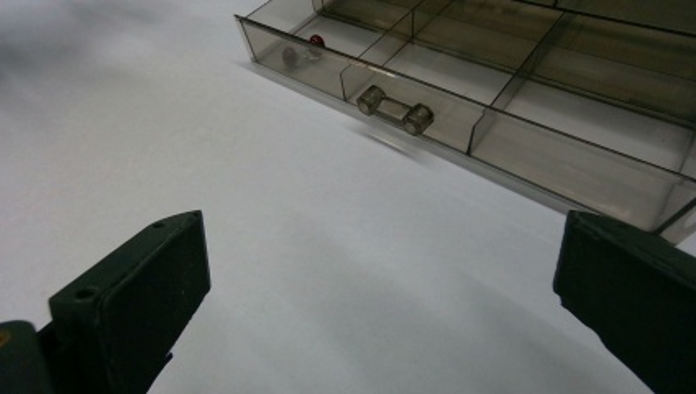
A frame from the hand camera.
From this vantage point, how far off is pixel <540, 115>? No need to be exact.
168 mm
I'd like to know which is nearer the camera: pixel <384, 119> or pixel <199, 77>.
pixel <384, 119>
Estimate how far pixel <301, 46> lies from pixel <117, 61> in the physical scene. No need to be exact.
154 mm
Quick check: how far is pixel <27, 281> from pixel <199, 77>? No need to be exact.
138 mm
